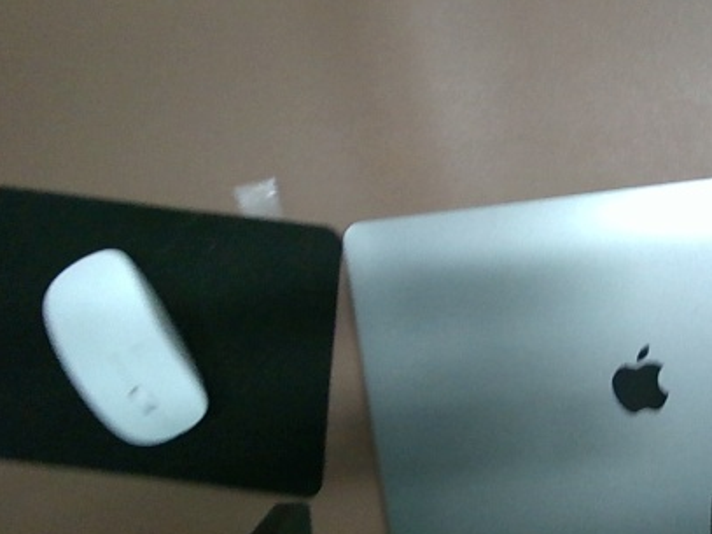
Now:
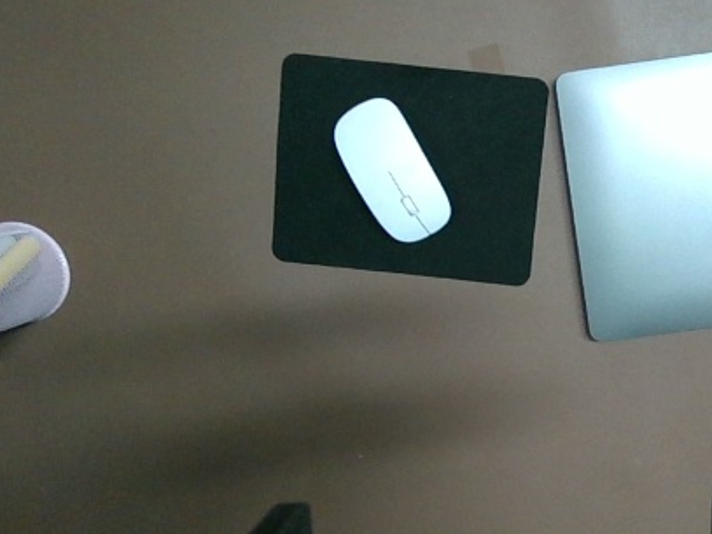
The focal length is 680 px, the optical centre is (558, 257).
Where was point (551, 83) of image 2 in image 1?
[342, 234]
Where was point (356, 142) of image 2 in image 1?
[74, 312]
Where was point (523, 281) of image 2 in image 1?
[313, 491]
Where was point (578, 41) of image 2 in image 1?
[379, 177]
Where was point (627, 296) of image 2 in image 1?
[446, 521]
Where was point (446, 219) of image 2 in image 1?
[201, 414]
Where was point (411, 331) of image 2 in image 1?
out of view
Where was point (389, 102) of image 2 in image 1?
[125, 255]
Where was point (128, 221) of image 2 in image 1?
out of view
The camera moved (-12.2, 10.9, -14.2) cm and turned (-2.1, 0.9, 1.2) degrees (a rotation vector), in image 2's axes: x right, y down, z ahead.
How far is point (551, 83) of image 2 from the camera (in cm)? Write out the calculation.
Match in image 1: (342, 234)
Lens distortion: small
Corrected for the turn = (342, 234) rotated by (2.1, -0.9, -1.2) degrees = (329, 214)
Parallax in x = 329 - 551 = -222 px
Pixels from centre = 329 - 558 = -229 px
Depth = (focal length * move right - pixels from centre * move ahead) / parallax = (680 * (-12.2) - (-229) * (-14.2)) / (-222) = (-8296 - 3251.8) / (-222) = -11547.8 / (-222) = 52.0 cm
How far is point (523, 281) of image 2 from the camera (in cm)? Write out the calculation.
Match in image 1: (313, 491)
Lens distortion: small
Corrected for the turn = (313, 491) rotated by (2.1, -0.9, -1.2) degrees = (309, 470)
Parallax in x = 309 - 523 = -214 px
Pixels from centre = 309 - 558 = -249 px
Depth = (focal length * move right - pixels from centre * move ahead) / parallax = (680 * (-12.2) - (-249) * (-14.2)) / (-214) = (-8296 - 3535.8) / (-214) = -11831.8 / (-214) = 55.3 cm
